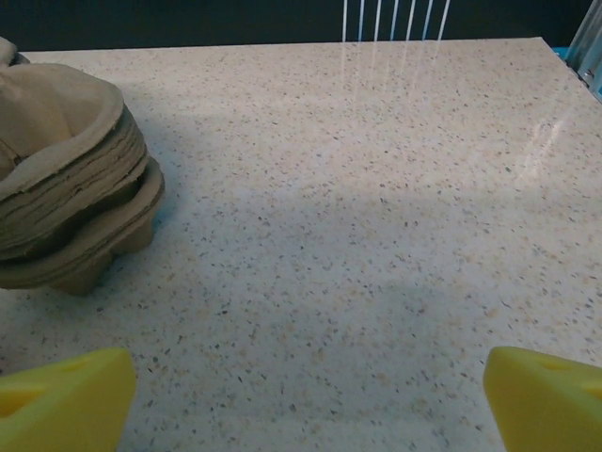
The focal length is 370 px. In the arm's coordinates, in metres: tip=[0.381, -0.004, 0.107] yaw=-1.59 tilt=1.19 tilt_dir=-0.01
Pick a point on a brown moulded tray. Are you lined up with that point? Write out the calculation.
Brown moulded tray: at (71, 270)
Going straight down, the gripper lands at: (312, 448)
Error right in the image ≈ -0.118 m
Error up in the image ≈ 0.070 m
Image right, in the arm's axes = (cos(yaw), sin(yaw)) = (cos(-1.59), sin(-1.59)) = (-0.019, -1.000)
Image up, in the arm's axes = (-sin(yaw), cos(yaw)) = (1.000, -0.019)
Move = error right × image right + error up × image up = -0.118 × (-0.019, -1.000) + 0.070 × (1.000, -0.019) = (0.072, 0.117) m
New position = tip + move = (0.381, -0.004) + (0.072, 0.117) = (0.453, 0.113) m
Length of the move = √(0.072² + 0.117²) = 0.137 m
Lined up (within 0.02 m)? 0.137 ≥ 0.02, so no
